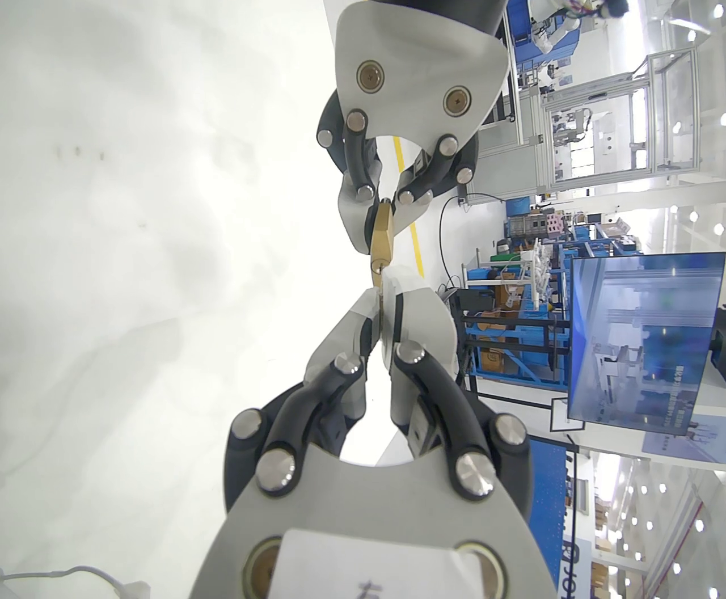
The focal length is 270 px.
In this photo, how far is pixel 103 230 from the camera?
222 mm

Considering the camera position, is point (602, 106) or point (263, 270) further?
point (602, 106)

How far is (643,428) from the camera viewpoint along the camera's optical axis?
1.732 metres

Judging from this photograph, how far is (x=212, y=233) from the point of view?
300 mm

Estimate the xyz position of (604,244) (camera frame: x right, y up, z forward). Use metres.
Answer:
(3.637, 0.611, 3.964)

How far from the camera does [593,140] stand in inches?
90.16

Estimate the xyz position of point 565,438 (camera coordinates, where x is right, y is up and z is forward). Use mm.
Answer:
(2039, -1579, 2638)

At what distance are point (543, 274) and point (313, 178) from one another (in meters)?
3.348

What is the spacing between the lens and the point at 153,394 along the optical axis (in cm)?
25.5

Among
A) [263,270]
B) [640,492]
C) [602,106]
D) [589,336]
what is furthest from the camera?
[640,492]

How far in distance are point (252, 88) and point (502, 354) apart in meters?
3.253

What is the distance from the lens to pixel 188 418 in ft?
0.917

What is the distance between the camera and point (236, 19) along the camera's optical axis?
1.012 feet

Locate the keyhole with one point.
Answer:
(379, 265)

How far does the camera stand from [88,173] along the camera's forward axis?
0.692ft

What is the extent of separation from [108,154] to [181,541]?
1.343ft

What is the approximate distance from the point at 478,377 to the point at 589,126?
2703 millimetres

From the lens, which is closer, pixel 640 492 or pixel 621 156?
pixel 621 156
